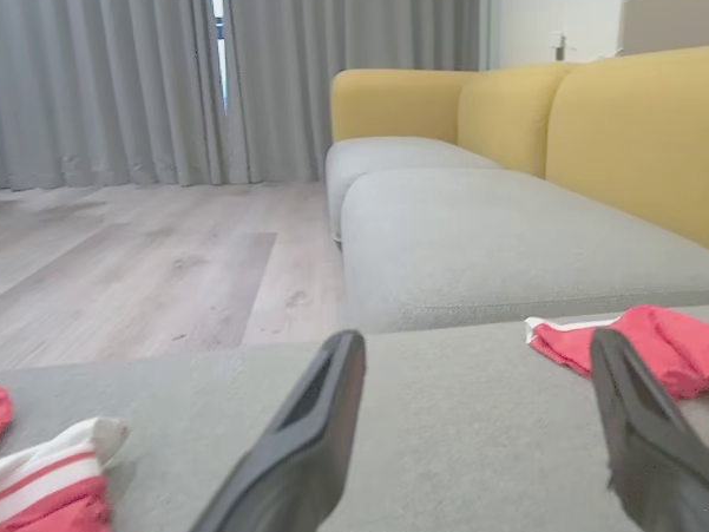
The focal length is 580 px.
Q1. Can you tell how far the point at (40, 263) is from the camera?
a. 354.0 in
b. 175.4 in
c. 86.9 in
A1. c.

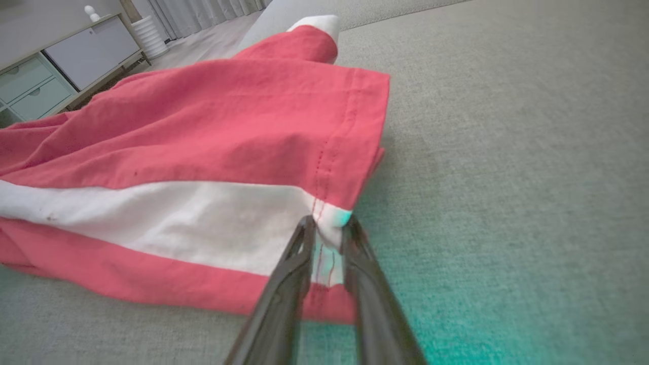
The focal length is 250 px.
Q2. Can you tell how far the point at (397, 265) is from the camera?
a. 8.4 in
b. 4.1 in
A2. b.

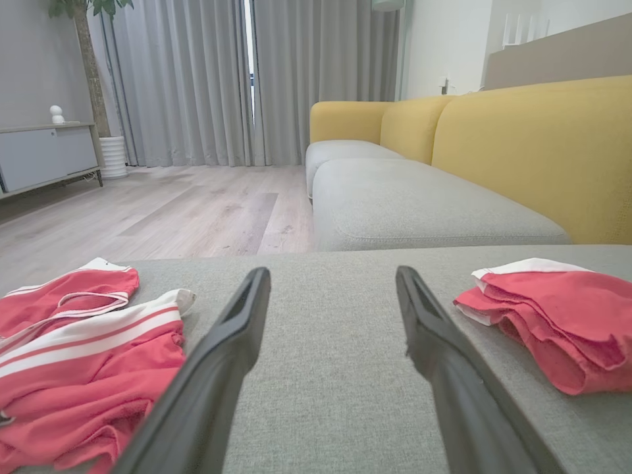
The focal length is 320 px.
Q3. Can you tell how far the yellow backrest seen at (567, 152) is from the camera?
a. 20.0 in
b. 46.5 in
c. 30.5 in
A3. c.

